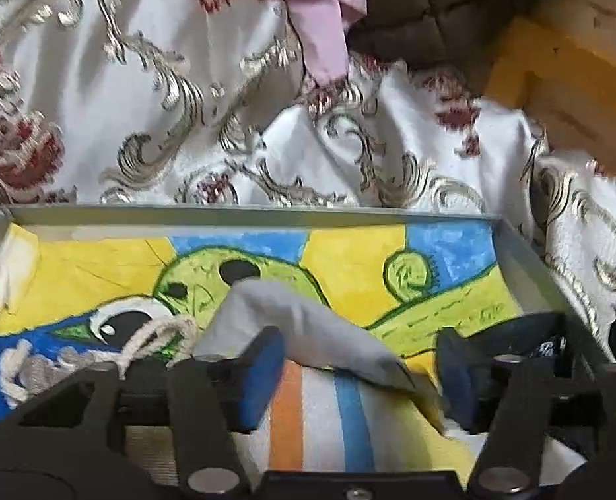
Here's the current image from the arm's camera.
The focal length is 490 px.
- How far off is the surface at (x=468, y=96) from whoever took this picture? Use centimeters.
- Around 43.4 cm
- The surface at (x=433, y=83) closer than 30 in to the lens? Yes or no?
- Yes
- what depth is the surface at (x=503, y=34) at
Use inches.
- Around 19.1 in
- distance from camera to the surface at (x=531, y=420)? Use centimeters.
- Around 7.4 cm
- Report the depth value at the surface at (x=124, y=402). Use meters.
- Around 0.087 m
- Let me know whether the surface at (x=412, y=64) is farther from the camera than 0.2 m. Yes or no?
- Yes
